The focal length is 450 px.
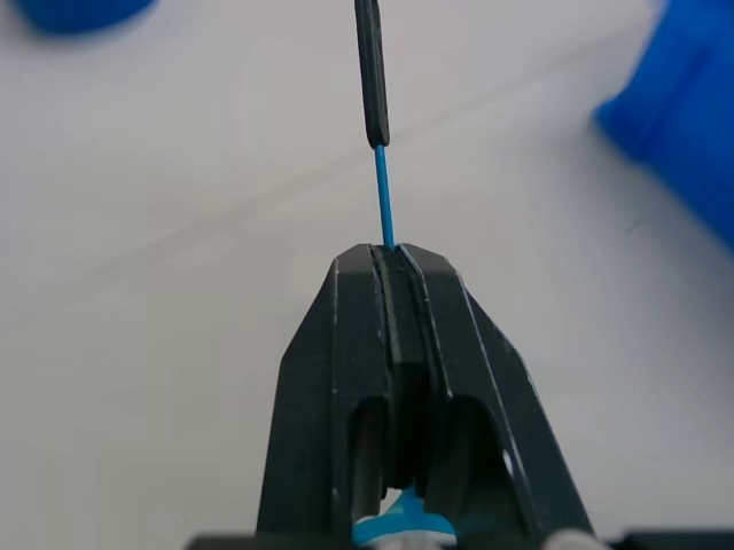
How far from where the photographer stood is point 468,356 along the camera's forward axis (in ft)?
0.198

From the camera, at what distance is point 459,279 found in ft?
0.234

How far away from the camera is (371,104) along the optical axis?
0.282 ft

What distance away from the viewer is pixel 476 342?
6.3 cm

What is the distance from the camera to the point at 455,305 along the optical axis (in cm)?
6.6

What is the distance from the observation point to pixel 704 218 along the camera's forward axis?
0.694 feet

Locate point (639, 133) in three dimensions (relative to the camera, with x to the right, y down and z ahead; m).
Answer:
(0.138, -0.070, 0.226)

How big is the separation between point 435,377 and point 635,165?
21.9cm

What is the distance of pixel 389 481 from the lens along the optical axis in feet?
0.215

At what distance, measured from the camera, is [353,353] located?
0.197 feet

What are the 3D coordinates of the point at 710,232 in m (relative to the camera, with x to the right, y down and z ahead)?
(0.156, -0.018, 0.202)

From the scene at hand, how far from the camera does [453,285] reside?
70 mm

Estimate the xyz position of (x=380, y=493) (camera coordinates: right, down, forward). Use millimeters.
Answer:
(2, 32, 64)

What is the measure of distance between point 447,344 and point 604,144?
0.220 metres
